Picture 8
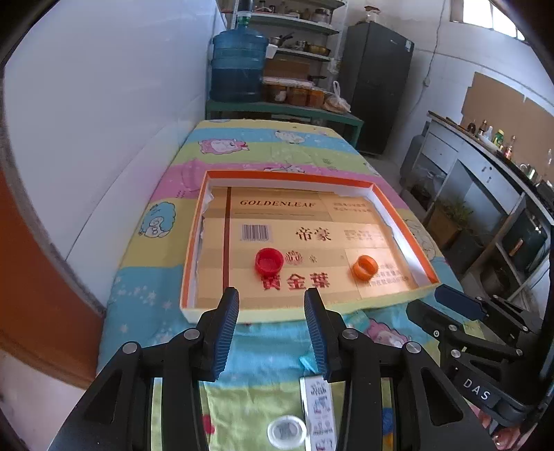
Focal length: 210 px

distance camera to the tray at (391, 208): 0.321 metres
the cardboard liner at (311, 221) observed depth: 0.300 metres
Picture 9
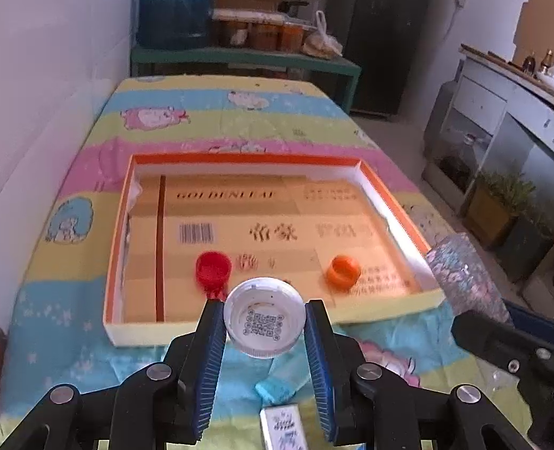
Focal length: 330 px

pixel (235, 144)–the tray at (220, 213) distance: 0.180 metres
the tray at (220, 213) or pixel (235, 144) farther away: pixel (235, 144)
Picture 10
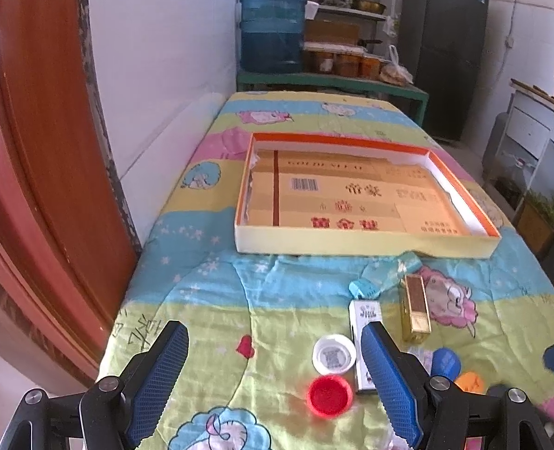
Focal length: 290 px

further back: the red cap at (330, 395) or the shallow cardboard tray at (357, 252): the shallow cardboard tray
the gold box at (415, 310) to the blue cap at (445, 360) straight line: 0.051 metres
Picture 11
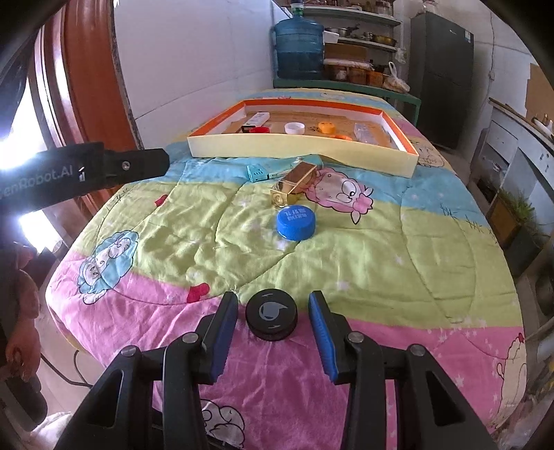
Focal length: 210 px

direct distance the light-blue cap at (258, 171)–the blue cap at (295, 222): 0.090 metres
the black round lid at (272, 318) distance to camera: 0.111 metres
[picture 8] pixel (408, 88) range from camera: 1.568 metres
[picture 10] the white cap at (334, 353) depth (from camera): 0.190 metres
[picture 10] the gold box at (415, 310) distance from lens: 0.209 metres
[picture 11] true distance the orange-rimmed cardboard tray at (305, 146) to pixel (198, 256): 0.171 metres
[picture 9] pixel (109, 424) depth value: 0.063 metres
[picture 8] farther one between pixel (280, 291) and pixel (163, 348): pixel (280, 291)
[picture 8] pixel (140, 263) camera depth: 0.218 metres
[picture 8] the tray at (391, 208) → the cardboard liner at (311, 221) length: 0.150 metres
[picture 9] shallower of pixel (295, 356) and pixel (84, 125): pixel (295, 356)
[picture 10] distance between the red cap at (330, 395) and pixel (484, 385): 0.139 metres
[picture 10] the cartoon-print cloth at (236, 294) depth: 0.237 metres
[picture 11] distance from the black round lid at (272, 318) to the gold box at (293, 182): 0.121 metres
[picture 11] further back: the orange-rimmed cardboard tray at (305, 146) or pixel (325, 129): pixel (325, 129)
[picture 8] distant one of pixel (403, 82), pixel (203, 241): pixel (403, 82)
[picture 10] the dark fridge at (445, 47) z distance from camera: 1.592 metres
